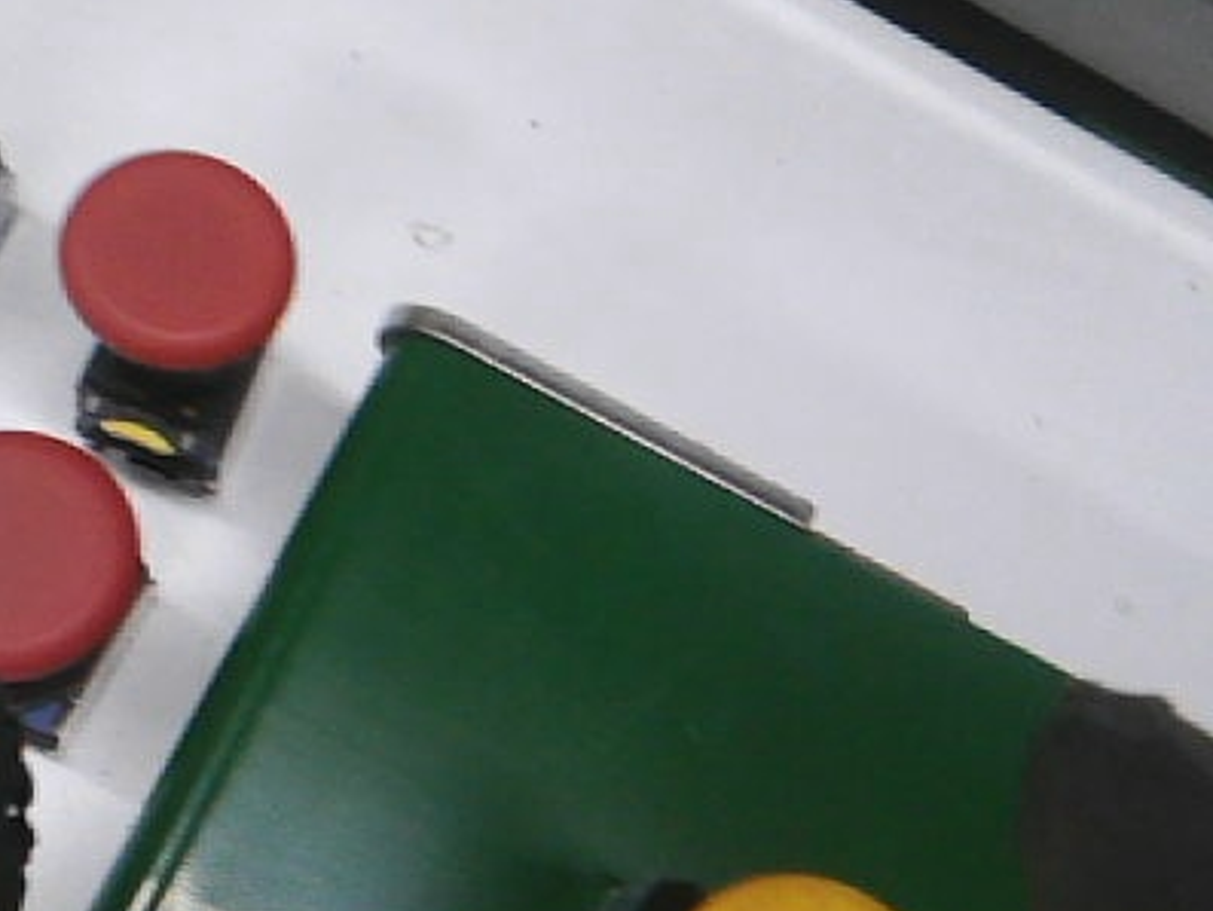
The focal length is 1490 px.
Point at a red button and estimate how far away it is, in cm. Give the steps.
Position in the image: (175, 249)
Edge pixels: (62, 261), (294, 261)
Span in the image = 294 - 62 = 232 px
Actual span ~ 3.7 cm
Depth = focal length * actual span / span in the image = 1490 * 3.7 / 232 = 23.8 cm
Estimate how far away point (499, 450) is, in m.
0.251
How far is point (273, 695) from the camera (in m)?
0.231
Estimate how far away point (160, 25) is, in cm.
34.0
